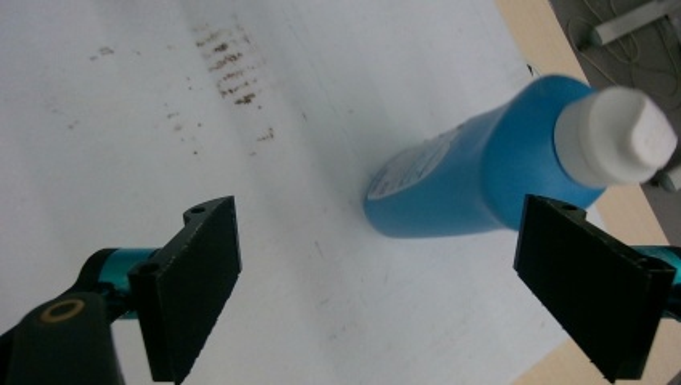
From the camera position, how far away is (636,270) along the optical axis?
0.063m

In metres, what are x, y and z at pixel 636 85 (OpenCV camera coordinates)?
(1.164, -0.417, 1.358)

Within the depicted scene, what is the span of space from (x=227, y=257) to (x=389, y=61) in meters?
0.262

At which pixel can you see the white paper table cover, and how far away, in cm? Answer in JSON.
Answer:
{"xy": [121, 121], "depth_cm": 24.9}

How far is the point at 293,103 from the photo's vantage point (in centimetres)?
28.3

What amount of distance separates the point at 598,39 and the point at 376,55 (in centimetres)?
138.7

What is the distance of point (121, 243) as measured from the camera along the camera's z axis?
0.241 m

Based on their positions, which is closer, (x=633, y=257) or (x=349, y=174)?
(x=633, y=257)

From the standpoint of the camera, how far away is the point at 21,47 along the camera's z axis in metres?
0.240

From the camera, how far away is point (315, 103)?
28.8 centimetres

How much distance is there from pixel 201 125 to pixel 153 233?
0.281 ft

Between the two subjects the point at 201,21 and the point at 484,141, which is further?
the point at 201,21

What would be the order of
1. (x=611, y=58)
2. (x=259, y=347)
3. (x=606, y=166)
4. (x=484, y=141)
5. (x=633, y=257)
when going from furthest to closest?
(x=611, y=58)
(x=259, y=347)
(x=484, y=141)
(x=606, y=166)
(x=633, y=257)

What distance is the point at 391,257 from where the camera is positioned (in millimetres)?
288

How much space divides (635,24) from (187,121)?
5.609 feet

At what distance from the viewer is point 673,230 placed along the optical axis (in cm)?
126.9

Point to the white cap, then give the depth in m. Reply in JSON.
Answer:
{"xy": [614, 137], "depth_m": 0.111}

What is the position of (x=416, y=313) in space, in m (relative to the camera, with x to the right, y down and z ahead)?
(0.064, 0.101, 0.288)

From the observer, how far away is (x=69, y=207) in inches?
9.29
